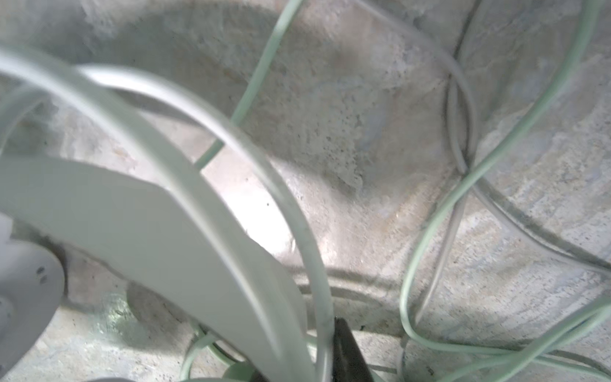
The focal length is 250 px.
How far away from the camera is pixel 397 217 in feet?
0.42

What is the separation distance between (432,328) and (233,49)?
182mm

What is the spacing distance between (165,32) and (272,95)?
5.1 cm

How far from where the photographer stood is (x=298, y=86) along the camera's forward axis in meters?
0.11

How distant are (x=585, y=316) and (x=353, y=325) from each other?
0.13 metres

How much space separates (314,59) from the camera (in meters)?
0.10

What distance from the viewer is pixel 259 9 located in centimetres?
10.0

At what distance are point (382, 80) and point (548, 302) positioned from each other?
0.504 ft

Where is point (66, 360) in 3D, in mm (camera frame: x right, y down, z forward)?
(-182, 121, 192)

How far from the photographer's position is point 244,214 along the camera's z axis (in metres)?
0.14

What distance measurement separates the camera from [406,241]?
0.13 metres

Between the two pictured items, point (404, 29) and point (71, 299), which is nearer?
point (404, 29)

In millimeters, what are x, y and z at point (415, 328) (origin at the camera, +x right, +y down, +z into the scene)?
(67, 78, 150)

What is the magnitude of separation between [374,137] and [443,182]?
41 millimetres

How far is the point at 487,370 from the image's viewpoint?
16.1 cm

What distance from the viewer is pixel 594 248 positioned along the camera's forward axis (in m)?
0.13

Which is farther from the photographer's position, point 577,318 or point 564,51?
point 577,318

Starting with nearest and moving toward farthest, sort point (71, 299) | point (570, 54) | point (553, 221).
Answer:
point (570, 54) < point (553, 221) < point (71, 299)

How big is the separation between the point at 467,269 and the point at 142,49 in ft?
0.63

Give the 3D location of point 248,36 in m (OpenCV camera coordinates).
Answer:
(-0.024, -0.061, 0.104)

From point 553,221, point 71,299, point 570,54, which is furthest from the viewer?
point 71,299

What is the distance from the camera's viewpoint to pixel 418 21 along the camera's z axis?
0.10m

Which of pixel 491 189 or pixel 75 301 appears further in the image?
pixel 75 301
